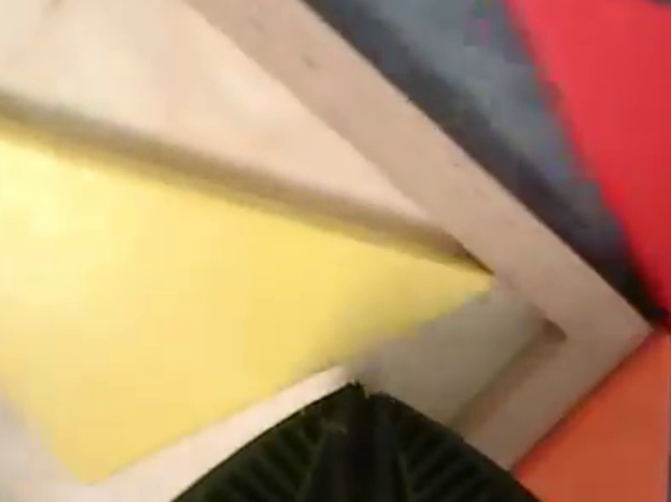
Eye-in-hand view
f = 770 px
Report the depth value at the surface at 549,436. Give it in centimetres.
11.1 centimetres
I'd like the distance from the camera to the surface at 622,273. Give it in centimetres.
11.0 centimetres
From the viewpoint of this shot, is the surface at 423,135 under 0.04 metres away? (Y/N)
N
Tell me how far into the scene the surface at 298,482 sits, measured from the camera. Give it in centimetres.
10.0 centimetres
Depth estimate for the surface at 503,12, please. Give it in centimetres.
10.1 centimetres
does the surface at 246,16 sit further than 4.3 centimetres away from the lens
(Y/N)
Y
